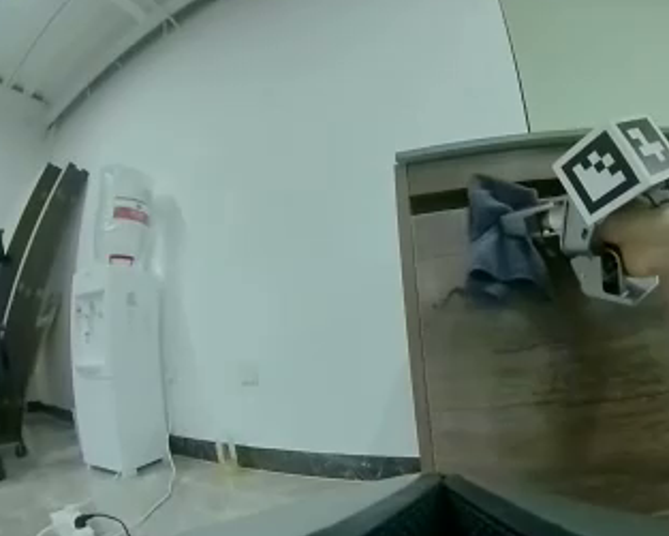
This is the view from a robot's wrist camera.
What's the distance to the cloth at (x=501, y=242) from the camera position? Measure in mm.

338 millimeters or so.

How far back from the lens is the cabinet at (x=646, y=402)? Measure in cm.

Around 24.4 centimeters.

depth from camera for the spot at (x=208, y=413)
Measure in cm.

Looks like 125.7 centimeters.

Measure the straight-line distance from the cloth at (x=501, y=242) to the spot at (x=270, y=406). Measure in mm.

Looks like 1033 millimeters.

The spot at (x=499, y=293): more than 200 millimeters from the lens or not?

Yes.

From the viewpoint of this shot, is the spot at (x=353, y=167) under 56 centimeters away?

No.

